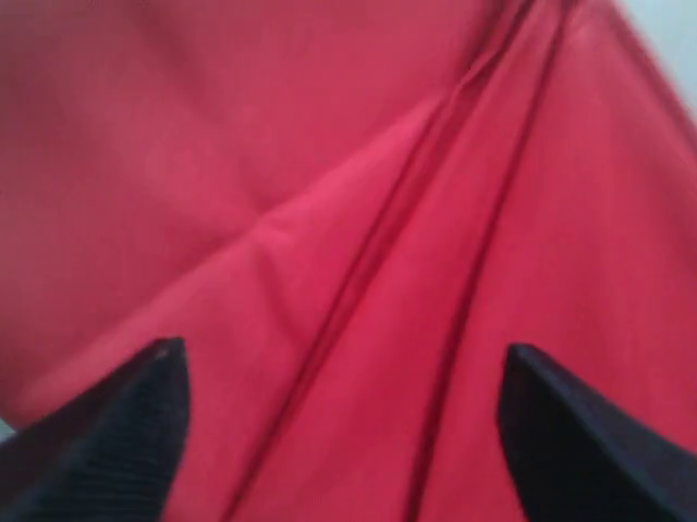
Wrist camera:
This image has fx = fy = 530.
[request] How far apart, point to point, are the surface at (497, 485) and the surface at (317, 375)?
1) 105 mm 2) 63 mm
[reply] 1) 105 mm
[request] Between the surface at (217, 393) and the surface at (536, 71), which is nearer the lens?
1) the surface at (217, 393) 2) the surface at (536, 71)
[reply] 1) the surface at (217, 393)
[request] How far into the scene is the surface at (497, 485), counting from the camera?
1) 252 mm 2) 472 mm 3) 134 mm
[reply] 1) 252 mm
